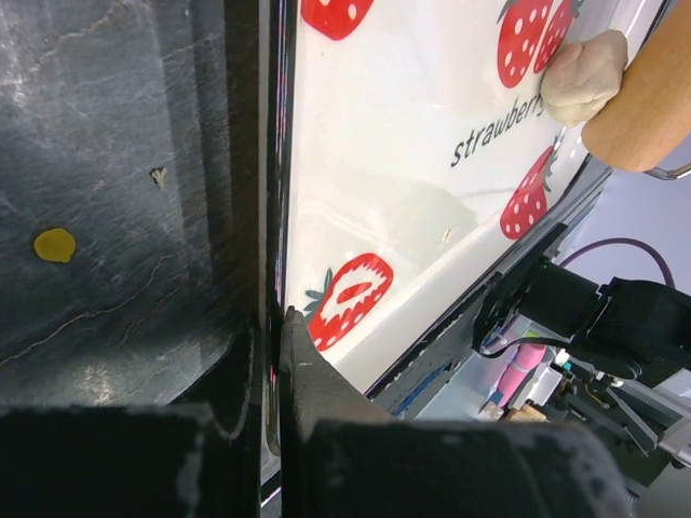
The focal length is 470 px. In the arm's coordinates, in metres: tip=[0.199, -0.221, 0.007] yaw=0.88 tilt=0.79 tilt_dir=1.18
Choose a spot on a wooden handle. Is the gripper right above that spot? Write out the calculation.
Wooden handle: at (676, 76)
Where the gripper would land: (261, 310)
Error right in the picture ≈ 0.202 m
Error up in the picture ≈ 0.045 m
Picture right, in the arm's axes = (cos(yaw), sin(yaw)) = (cos(0.88), sin(0.88)) = (0.637, 0.771)
Picture up, in the arm's axes = (-sin(yaw), cos(yaw)) = (-0.771, 0.637)
Move = error right × picture right + error up × picture up = 0.202 × (0.637, 0.771) + 0.045 × (-0.771, 0.637) = (0.094, 0.184) m
Goal = tip + move = (0.199, -0.221) + (0.094, 0.184) = (0.293, -0.037) m
Length of the move = √(0.094² + 0.184²) = 0.207 m
Lined up (within 0.02 m)? 0.207 ≥ 0.02, so no
